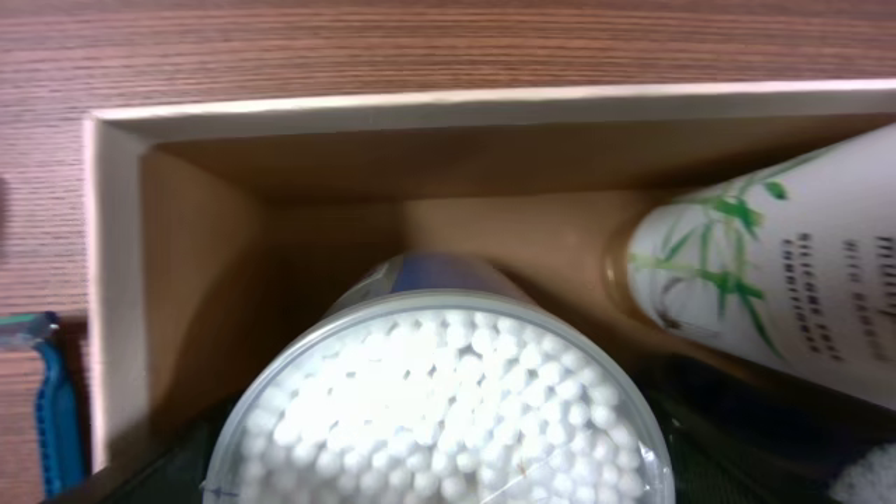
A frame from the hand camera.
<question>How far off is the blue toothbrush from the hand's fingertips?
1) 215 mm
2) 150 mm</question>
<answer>2</answer>
